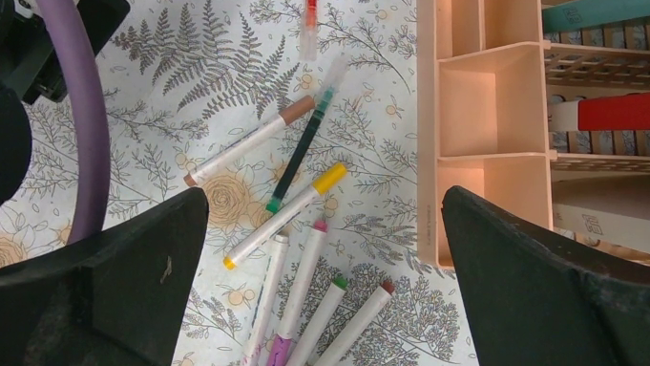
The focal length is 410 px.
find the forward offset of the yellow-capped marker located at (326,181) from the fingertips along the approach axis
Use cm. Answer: Approx. 11.4 cm.
